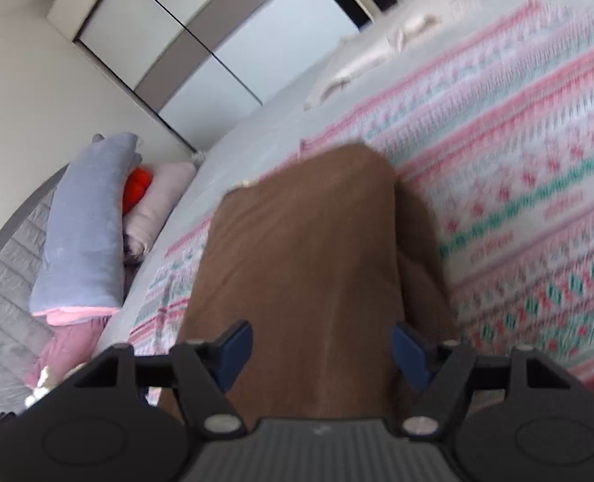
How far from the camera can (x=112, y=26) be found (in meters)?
1.843

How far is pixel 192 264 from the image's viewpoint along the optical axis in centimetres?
71.4

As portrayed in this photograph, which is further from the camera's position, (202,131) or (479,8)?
(202,131)

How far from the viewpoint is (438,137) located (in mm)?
363

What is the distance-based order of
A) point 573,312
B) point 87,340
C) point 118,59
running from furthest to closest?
point 118,59 > point 87,340 > point 573,312

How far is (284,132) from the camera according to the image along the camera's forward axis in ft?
2.836

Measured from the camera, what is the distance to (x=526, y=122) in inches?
10.57

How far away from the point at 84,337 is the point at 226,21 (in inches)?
76.70

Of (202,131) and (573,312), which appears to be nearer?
(573,312)

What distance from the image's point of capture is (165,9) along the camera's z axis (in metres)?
1.760

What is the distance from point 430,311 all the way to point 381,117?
1.333ft

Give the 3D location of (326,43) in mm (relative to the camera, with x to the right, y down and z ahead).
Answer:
(165, -1241, 1854)

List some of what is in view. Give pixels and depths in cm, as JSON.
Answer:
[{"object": "grey-blue cushion", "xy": [85, 228], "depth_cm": 105.3}]

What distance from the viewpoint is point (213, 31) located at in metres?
1.864

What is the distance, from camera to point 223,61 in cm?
201.5

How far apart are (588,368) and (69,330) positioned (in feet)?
4.658

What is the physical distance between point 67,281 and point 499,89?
4.228 feet

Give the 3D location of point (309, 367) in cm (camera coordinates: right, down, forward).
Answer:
(0.7, 7.7, 19.7)
